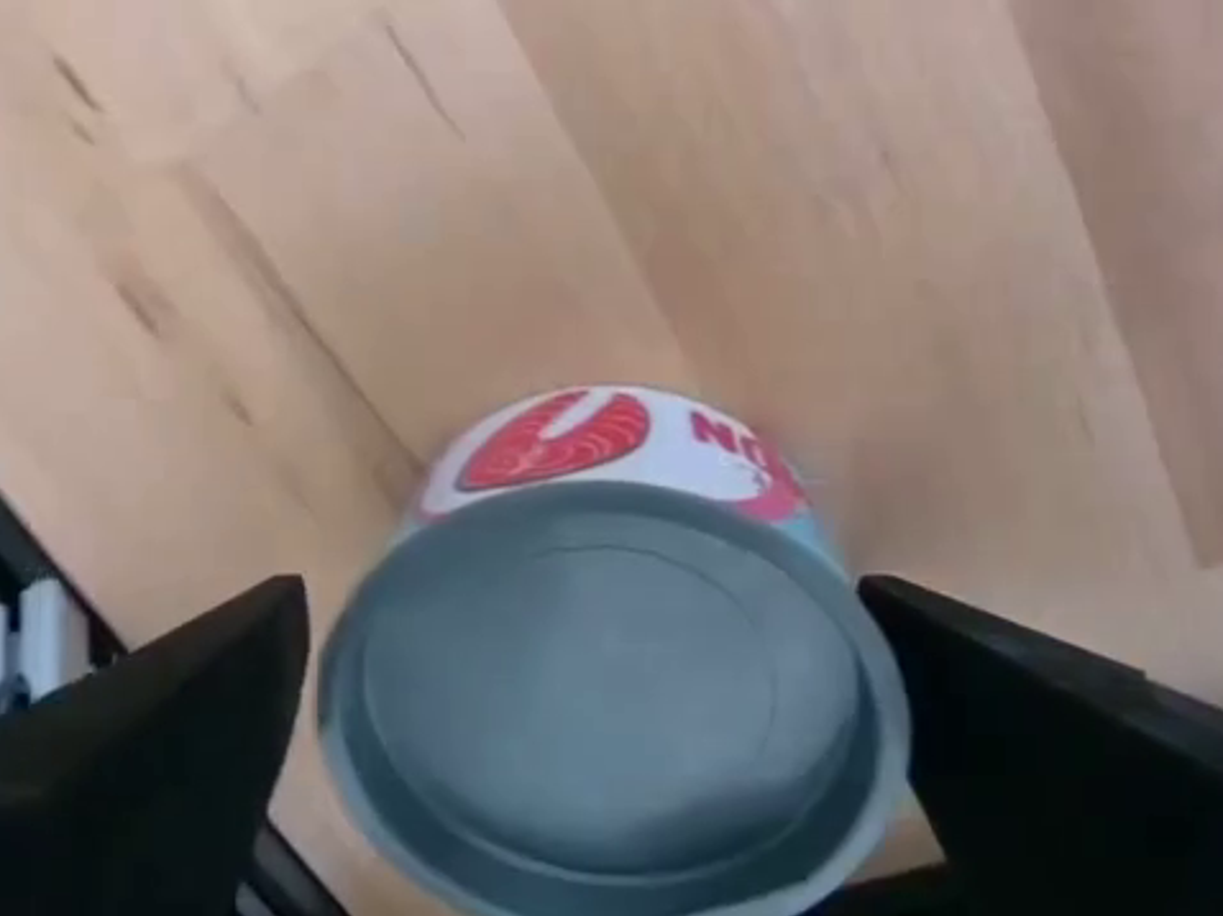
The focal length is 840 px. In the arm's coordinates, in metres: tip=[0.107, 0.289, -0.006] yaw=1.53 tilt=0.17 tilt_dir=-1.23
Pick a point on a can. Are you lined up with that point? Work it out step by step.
Can: pixel (615, 710)
Spot straight below the gripper: (594, 606)
Gap right in the image ≈ 0.003 m
Gap up in the image ≈ -0.005 m
Image right, in the arm's axes = (cos(yaw), sin(yaw)) = (cos(1.53), sin(1.53)) = (0.041, 0.999)
Image up, in the arm's axes = (-sin(yaw), cos(yaw)) = (-0.999, 0.041)
Move = gap right · image right + gap up · image up = 0.003 · (0.041, 0.999) + (-0.005) · (-0.999, 0.041) = (0.005, 0.003) m
Goal = tip + move = (0.107, 0.289) + (0.005, 0.003) = (0.112, 0.292) m
Distance to move = √(0.005² + 0.003²) = 0.006 m
Lined up (within 0.02 m)? 0.006 < 0.02, so yes
